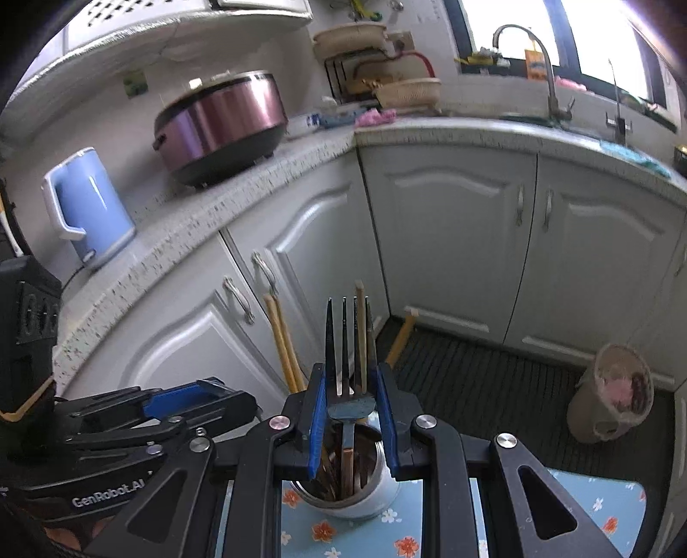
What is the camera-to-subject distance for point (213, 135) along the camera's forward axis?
0.414 m

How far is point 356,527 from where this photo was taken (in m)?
0.202

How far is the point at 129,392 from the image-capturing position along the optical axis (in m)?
0.121

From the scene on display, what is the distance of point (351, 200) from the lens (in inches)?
27.24

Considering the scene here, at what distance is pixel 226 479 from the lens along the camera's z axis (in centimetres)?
5.9

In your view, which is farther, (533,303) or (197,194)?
(533,303)

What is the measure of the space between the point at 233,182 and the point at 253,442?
0.477 meters

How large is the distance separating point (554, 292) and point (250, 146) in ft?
2.735

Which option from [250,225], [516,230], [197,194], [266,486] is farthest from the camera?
[516,230]

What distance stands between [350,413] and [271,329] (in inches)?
17.49

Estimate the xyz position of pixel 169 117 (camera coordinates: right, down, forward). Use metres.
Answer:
(-0.357, -0.346, 0.385)

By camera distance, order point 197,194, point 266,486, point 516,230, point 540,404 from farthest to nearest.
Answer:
point 540,404 → point 516,230 → point 197,194 → point 266,486

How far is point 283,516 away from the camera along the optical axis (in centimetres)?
22.3

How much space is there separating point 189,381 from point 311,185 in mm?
458

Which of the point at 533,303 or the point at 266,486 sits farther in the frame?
the point at 533,303

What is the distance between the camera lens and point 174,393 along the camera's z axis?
13.0 centimetres

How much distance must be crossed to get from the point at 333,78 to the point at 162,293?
1061 millimetres

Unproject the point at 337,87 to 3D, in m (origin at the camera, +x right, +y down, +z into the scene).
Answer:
(-0.028, -0.817, 0.911)

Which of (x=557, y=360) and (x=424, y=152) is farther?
(x=557, y=360)

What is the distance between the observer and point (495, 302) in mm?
725

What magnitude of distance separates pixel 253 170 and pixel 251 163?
0.055 meters

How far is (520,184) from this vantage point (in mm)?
478

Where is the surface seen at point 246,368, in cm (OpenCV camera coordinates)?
(-19.6, 17.6, 48.5)
